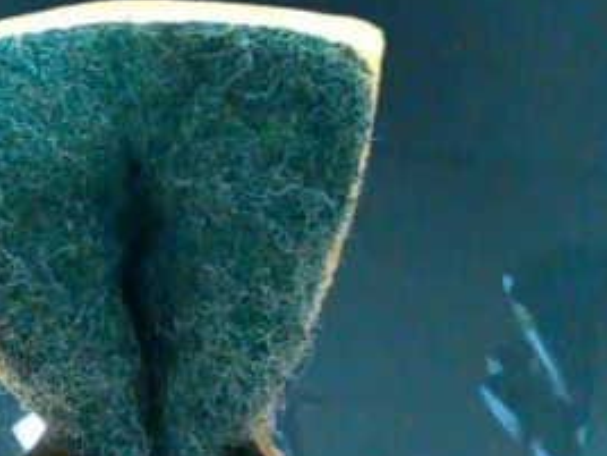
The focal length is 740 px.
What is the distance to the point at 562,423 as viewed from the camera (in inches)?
7.47

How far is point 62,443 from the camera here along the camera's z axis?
0.074 metres

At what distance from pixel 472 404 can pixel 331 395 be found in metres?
0.032

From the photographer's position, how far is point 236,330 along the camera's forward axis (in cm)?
8.0

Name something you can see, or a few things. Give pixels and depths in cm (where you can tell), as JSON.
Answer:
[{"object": "green scouring sponge", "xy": [121, 214]}, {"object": "rectangular black tray", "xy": [503, 100], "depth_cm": 17.7}]

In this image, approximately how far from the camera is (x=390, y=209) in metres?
0.176

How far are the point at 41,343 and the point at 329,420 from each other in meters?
0.115

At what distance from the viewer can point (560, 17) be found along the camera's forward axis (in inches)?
6.94

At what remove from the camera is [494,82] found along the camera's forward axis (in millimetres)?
176

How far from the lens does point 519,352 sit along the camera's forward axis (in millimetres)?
186

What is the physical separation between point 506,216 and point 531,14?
0.150ft

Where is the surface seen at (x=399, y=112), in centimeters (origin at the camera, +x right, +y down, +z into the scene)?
(2.1, -2.6, 17.4)

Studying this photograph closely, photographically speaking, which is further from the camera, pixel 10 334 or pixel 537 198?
pixel 537 198

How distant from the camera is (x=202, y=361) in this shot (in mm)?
79

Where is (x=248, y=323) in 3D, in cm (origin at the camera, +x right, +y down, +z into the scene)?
(-0.6, 1.0, 8.1)
